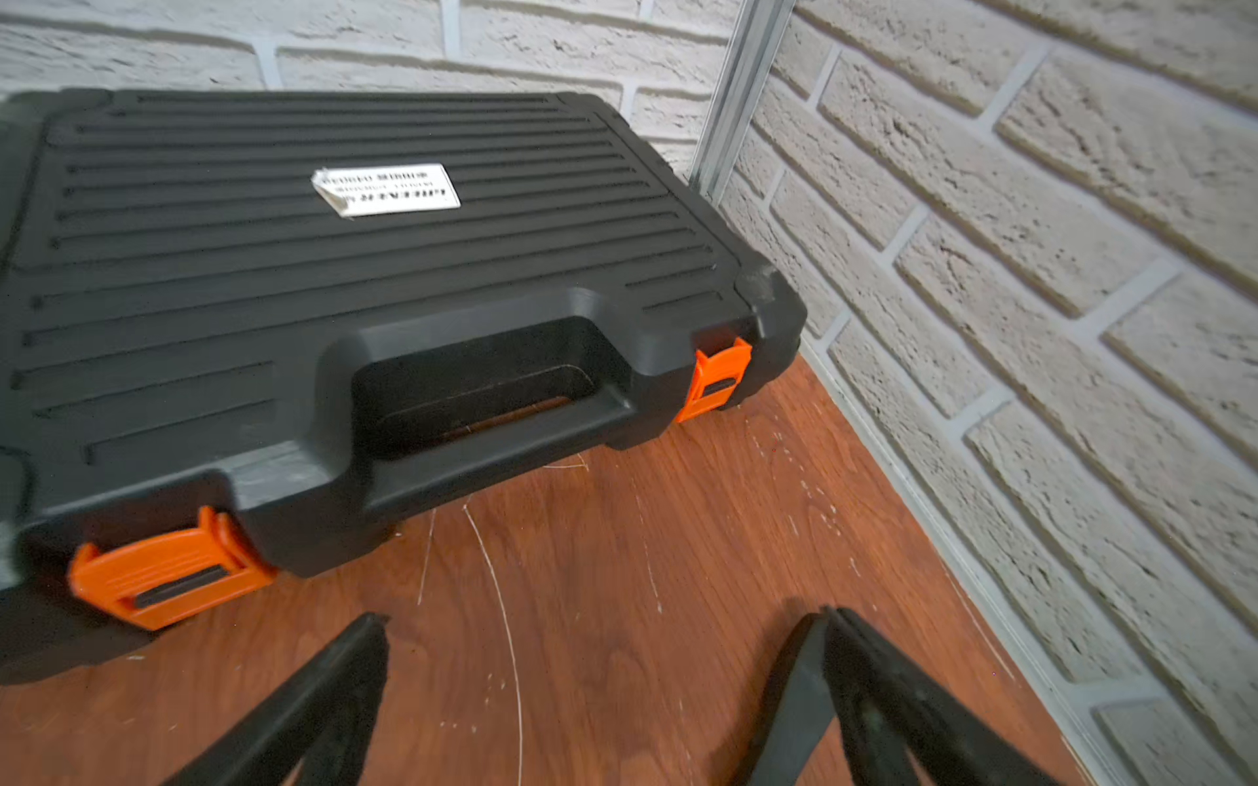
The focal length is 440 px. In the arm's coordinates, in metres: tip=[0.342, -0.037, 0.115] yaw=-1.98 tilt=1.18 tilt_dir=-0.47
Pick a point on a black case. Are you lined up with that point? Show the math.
Black case: pixel (339, 272)
Spot straight below the gripper: (565, 709)
Offset right in the picture ~ -0.106 m
Offset up in the picture ~ 0.120 m
Picture right, in the arm's axes = (cos(yaw), sin(yaw)) = (cos(-1.98), sin(-1.98)) = (-0.398, -0.917)
Picture up, in the arm's axes = (-sin(yaw), cos(yaw)) = (0.917, -0.398)
Move = offset right * picture right + offset up * picture up = -0.106 * (-0.398, -0.917) + 0.120 * (0.917, -0.398) = (0.152, 0.049) m
New position = tip + move = (0.342, -0.037) + (0.152, 0.049) = (0.494, 0.012) m
Length of the move = sqrt(0.152**2 + 0.049**2) = 0.160 m
Lined up (within 0.02 m)? 0.160 >= 0.02, so no
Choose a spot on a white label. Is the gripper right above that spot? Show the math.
White label: pixel (389, 189)
Spot straight below the gripper: (565, 709)
Offset right in the picture ~ -0.106 m
Offset up in the picture ~ 0.179 m
Picture right, in the arm's axes = (cos(yaw), sin(yaw)) = (cos(-1.98), sin(-1.98)) = (-0.398, -0.917)
Picture up, in the arm's axes = (-sin(yaw), cos(yaw)) = (0.917, -0.398)
Move = offset right * picture right + offset up * picture up = -0.106 * (-0.398, -0.917) + 0.179 * (0.917, -0.398) = (0.206, 0.026) m
New position = tip + move = (0.342, -0.037) + (0.206, 0.026) = (0.548, -0.011) m
Length of the move = sqrt(0.206**2 + 0.026**2) = 0.208 m
Lined up (within 0.02 m)? 0.208 >= 0.02, so no
